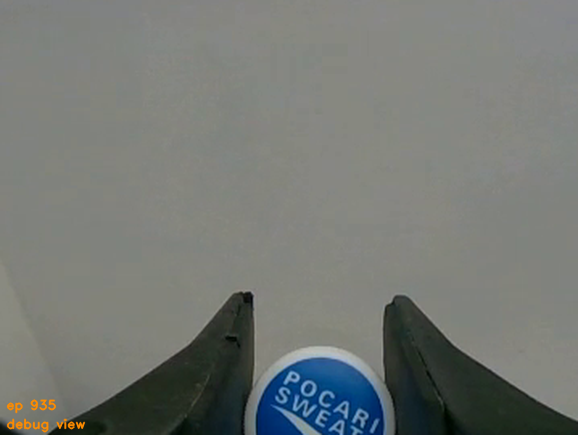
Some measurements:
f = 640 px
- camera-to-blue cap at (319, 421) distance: 113 mm.
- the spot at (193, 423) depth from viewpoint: 78 mm.
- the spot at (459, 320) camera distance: 434 mm.
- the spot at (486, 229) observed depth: 392 mm.
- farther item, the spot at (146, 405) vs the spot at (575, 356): The spot at (575, 356).
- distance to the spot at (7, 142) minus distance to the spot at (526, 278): 327 mm.
